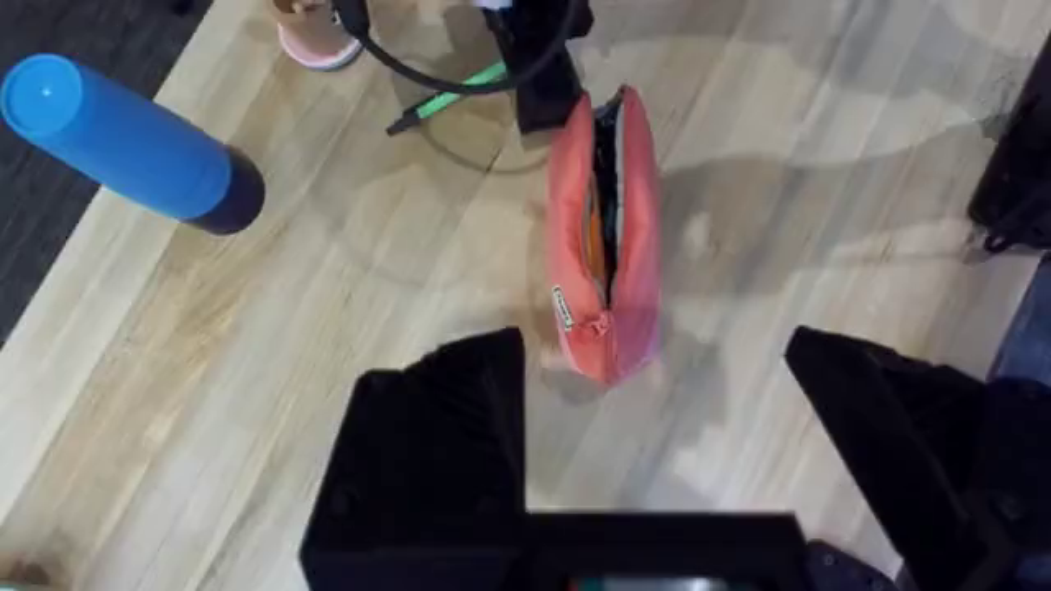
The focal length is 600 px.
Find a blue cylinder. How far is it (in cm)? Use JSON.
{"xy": [123, 140], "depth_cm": 38.9}
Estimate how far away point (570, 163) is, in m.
0.438
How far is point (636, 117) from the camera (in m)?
0.445
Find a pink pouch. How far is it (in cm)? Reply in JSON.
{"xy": [605, 230], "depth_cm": 46.5}
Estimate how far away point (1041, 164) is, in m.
0.488
